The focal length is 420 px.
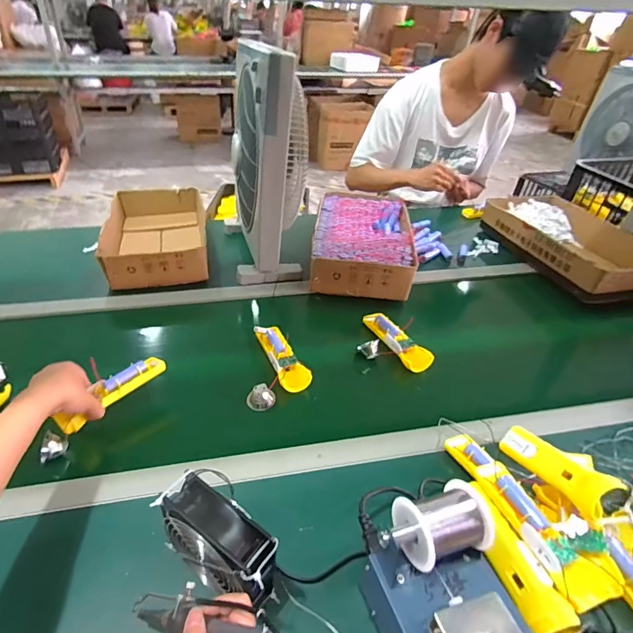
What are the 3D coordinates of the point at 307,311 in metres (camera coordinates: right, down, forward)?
(-0.025, -0.006, 0.934)

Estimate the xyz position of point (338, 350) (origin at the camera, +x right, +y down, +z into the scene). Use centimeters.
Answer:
(3.7, 6.8, 79.6)

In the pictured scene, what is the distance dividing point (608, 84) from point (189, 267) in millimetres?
1720

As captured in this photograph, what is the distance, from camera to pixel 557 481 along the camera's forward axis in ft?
1.681

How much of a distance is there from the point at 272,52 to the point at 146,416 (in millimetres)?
615

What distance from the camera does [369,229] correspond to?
1.057 metres

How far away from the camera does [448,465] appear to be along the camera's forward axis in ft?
1.900

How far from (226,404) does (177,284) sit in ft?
0.985

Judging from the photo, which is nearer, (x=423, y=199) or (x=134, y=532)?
(x=134, y=532)

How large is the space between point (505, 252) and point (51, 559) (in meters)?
1.136

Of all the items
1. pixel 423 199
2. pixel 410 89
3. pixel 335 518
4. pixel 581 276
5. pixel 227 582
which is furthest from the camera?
pixel 423 199

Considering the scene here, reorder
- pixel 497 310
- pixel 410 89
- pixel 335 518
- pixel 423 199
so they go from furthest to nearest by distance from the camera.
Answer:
pixel 423 199 → pixel 410 89 → pixel 497 310 → pixel 335 518

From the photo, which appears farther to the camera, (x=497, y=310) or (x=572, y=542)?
(x=497, y=310)

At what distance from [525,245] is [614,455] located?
607 mm

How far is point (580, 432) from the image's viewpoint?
656mm

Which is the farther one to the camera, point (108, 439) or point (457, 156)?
point (457, 156)

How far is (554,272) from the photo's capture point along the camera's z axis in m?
1.026

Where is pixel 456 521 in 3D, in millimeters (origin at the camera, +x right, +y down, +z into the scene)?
(127, 190, 384)

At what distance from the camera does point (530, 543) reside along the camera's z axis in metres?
0.451

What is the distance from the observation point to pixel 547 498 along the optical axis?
1.713 feet

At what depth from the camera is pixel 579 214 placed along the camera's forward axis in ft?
3.938

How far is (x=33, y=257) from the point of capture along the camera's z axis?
3.210 ft

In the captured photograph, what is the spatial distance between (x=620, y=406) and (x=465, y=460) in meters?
0.326
